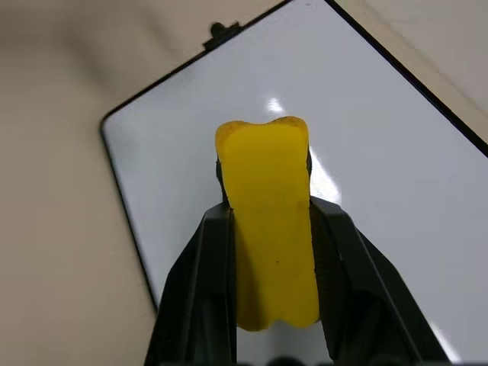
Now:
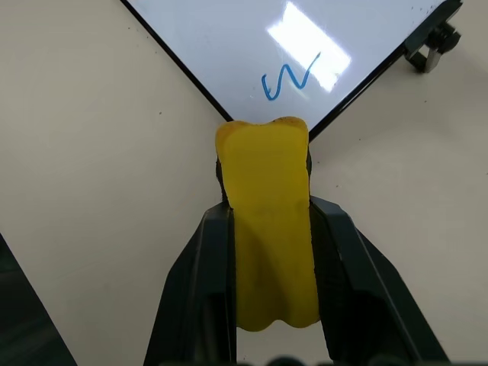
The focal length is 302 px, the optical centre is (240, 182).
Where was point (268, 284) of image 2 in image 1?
moved
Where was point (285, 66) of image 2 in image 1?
out of view
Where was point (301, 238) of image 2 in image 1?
moved
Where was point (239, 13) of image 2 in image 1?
hidden
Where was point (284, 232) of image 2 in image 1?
moved
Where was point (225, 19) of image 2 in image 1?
hidden
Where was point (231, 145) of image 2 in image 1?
moved
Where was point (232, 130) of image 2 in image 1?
moved
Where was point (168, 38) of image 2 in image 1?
hidden
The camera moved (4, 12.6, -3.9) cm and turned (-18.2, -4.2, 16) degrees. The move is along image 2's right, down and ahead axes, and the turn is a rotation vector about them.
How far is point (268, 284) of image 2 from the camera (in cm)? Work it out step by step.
In image 1: it moved, so can't triangulate
Depth by eye ≈ 8.7 cm
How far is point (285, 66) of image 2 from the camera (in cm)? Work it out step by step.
In image 1: out of view, so can't triangulate
Depth by eye ≈ 20.5 cm
